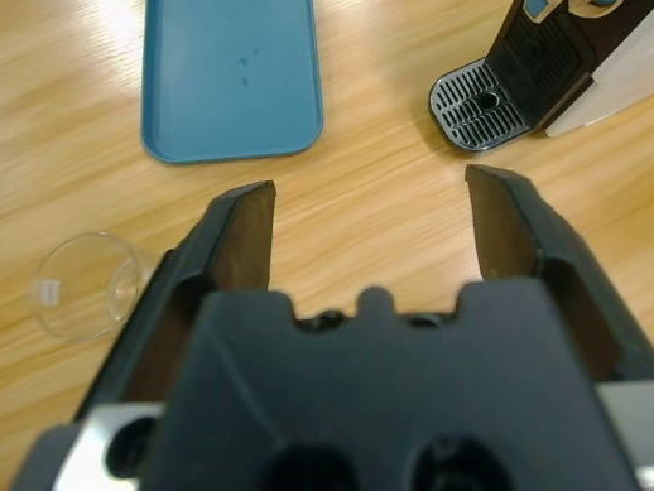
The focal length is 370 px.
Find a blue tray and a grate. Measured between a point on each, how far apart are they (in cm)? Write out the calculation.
Blue tray: pixel (230, 67), depth ≈ 37.2 cm
Grate: pixel (475, 111), depth ≈ 34.4 cm
Difference across the image ≈ 24.1 cm
Depth difference = 37.2 − 34.4 = 2.8 cm
Distance = √(difference across the image² + depth difference²) = √(24.1² + 2.8²) = 24.3 cm
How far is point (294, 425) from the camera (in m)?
0.04
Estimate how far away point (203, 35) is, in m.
0.38
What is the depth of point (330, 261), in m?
0.33
